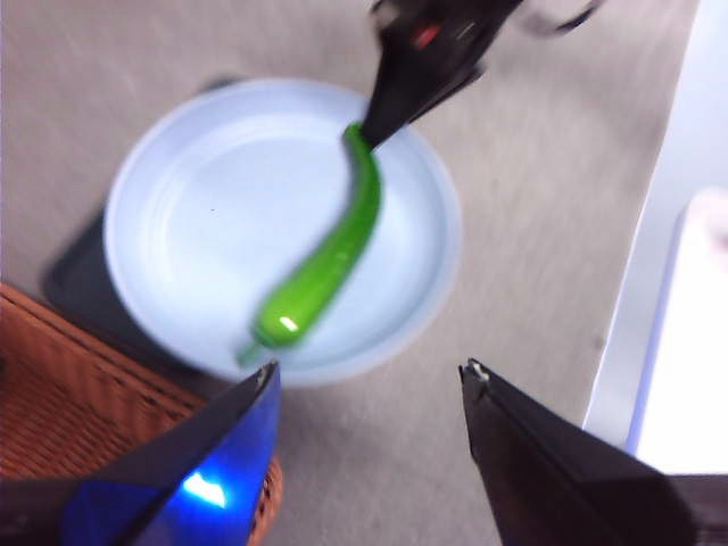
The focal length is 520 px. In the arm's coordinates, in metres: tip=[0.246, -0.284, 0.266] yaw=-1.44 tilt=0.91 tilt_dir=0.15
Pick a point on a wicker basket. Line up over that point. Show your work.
Wicker basket: at (82, 403)
Spot straight below the gripper: (385, 512)
Error right in the picture ≈ -0.214 m
Error up in the picture ≈ 0.070 m
Picture right, in the arm's axes = (cos(yaw), sin(yaw)) = (cos(-1.44), sin(-1.44)) = (0.130, -0.991)
Picture up, in the arm's axes = (-sin(yaw), cos(yaw)) = (0.991, 0.130)
Move = error right × picture right + error up × picture up = -0.214 × (0.130, -0.991) + 0.070 × (0.991, 0.130) = (0.042, 0.221) m
Target = tip + move = (0.246, -0.284) + (0.042, 0.221) = (0.288, -0.063) m
Distance to move = √(0.042² + 0.221²) = 0.225 m
Lined up before moving (within 0.02 m)? 0.225 ≥ 0.02, so no
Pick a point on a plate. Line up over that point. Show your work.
Plate: at (173, 239)
Spot straight below the gripper: (385, 512)
Error right in the picture ≈ -0.145 m
Error up in the picture ≈ 0.168 m
Picture right, in the arm's axes = (cos(yaw), sin(yaw)) = (cos(-1.44), sin(-1.44)) = (0.130, -0.991)
Picture up, in the arm's axes = (-sin(yaw), cos(yaw)) = (0.991, 0.130)
Move = error right × picture right + error up × picture up = -0.145 × (0.130, -0.991) + 0.168 × (0.991, 0.130) = (0.148, 0.166) m
Target = tip + move = (0.246, -0.284) + (0.148, 0.166) = (0.394, -0.118) m
Distance to move = √(0.148² + 0.166²) = 0.222 m
Lined up before moving (within 0.02 m)? 0.222 ≥ 0.02, so no
